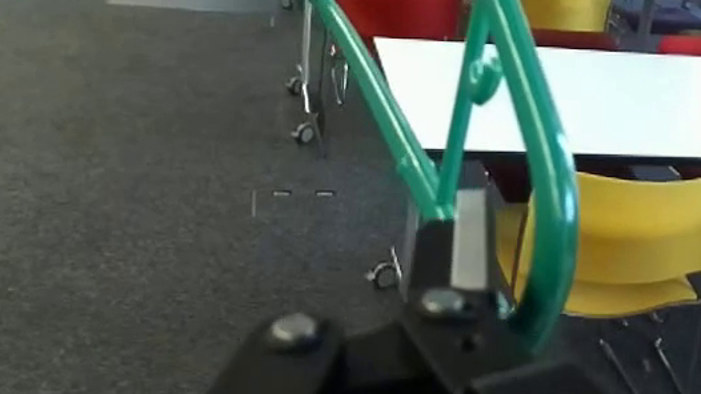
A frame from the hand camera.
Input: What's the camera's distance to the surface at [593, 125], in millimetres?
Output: Close to 2004 millimetres.
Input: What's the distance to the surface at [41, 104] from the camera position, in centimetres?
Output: I'd estimate 375.8 centimetres.
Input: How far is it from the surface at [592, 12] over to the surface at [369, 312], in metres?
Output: Best guess: 1.254 metres.
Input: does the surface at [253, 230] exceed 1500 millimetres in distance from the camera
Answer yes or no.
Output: yes
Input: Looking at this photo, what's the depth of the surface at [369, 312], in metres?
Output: Looks like 2.639 metres.
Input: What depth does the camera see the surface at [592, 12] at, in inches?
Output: 116.8 inches, roughly.
